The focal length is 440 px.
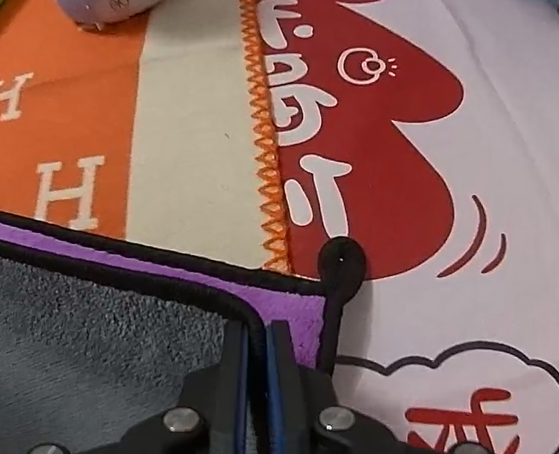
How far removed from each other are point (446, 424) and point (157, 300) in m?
0.13

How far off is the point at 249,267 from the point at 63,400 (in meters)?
0.10

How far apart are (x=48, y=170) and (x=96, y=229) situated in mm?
55

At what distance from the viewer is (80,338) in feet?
0.53

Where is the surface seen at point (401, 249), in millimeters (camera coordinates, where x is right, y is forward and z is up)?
(55, 193, -10)

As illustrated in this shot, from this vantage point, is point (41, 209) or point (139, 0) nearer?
point (41, 209)

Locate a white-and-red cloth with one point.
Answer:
(503,171)

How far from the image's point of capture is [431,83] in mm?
242

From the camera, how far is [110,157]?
8.79 inches

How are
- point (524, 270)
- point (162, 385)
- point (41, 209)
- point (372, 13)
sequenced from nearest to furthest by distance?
1. point (162, 385)
2. point (524, 270)
3. point (41, 209)
4. point (372, 13)

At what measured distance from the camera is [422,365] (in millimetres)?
169

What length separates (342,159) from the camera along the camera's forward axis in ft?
0.71

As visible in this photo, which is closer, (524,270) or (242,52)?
(524,270)

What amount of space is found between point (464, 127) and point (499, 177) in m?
0.04

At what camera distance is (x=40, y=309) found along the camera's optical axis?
168mm

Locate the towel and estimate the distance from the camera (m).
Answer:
(4, 342), 0.162 m

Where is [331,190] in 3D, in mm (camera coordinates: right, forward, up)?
(25, 208, 17)

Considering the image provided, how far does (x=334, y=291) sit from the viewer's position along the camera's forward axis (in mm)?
167

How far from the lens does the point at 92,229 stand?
7.96 inches
